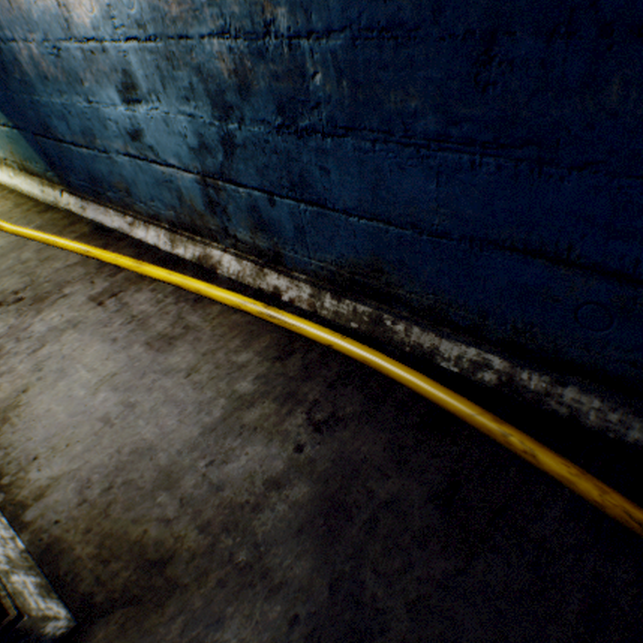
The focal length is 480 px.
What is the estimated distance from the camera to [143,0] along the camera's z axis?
2072 mm

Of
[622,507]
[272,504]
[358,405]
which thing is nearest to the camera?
[622,507]

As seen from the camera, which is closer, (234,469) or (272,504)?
(272,504)

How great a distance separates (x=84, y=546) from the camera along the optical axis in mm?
1756

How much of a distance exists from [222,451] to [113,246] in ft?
7.24

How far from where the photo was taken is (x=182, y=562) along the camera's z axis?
1637 mm

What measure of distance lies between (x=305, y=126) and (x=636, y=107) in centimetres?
114

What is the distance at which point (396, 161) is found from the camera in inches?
66.0

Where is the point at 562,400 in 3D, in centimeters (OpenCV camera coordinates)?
(89, 29, 173)

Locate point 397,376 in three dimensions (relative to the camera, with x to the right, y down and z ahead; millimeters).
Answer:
(328, 235, 2024)

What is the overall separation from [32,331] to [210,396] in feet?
4.57

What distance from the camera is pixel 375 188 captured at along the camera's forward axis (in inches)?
71.6

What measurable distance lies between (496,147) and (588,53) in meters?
0.33

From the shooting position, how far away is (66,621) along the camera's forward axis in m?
1.51

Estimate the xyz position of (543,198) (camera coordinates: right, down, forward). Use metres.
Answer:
(0.66, -0.36, 1.40)

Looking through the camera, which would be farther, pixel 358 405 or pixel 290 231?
pixel 290 231

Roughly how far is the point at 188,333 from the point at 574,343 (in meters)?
1.86

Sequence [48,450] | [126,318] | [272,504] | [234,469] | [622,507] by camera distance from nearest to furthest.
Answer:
[622,507] < [272,504] < [234,469] < [48,450] < [126,318]

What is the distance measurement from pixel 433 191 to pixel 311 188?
2.01ft

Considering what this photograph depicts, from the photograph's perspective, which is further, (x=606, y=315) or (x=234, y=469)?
(x=234, y=469)

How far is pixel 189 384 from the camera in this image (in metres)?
2.29

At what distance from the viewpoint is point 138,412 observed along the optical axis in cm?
221

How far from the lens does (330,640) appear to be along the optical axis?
1373 millimetres
